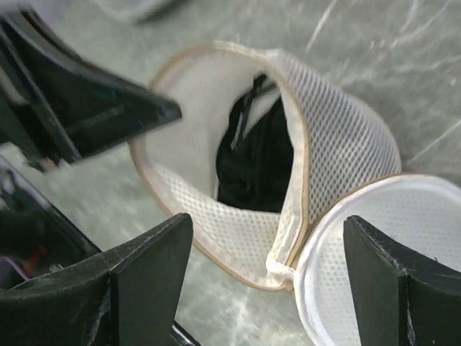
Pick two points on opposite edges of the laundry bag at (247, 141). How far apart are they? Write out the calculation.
Physical size: about 15.6 cm
Endpoints: (167, 64), (321, 213)
Apparent size = sqrt((321 - 167)^2 + (213 - 64)^2) = 214 px
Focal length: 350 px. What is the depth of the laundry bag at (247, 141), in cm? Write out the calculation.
Distance from the camera = focal length * physical size / apparent size = 350 * 15.6 / 214 = 25.5 cm
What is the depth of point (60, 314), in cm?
6.1
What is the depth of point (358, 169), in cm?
25.3
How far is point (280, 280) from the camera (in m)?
0.246
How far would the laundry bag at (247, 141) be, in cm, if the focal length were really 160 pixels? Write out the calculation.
Distance from the camera = focal length * physical size / apparent size = 160 * 15.6 / 214 = 11.7 cm
